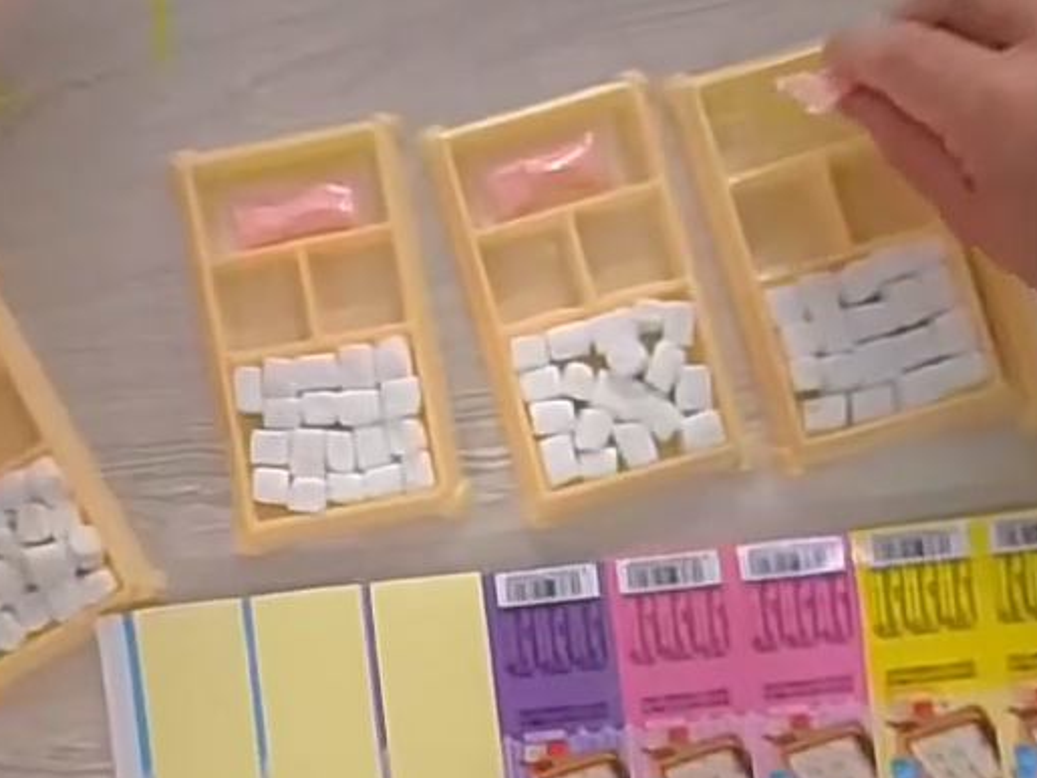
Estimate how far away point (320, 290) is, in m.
0.38
